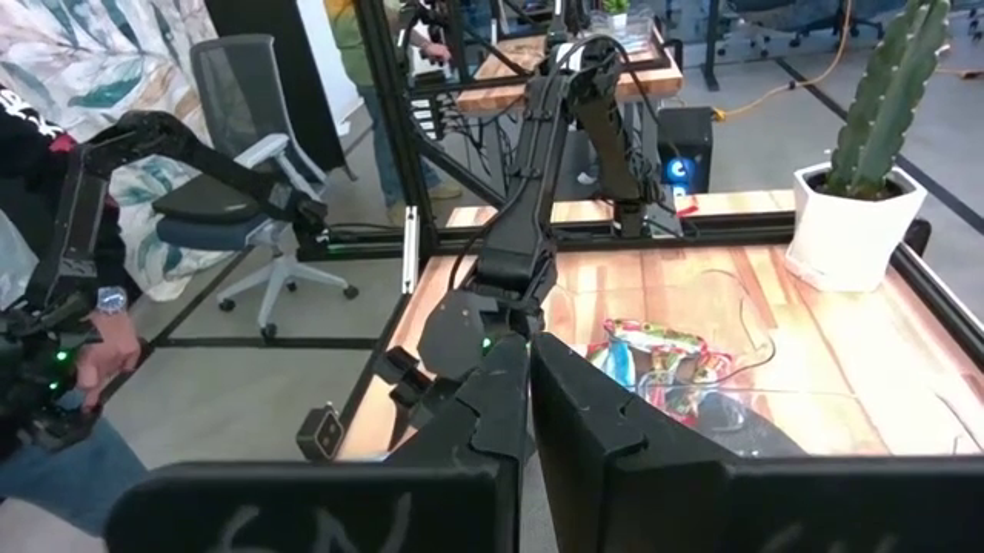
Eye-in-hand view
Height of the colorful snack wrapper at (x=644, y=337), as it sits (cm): 4.1
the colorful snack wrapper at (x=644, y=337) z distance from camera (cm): 63.2
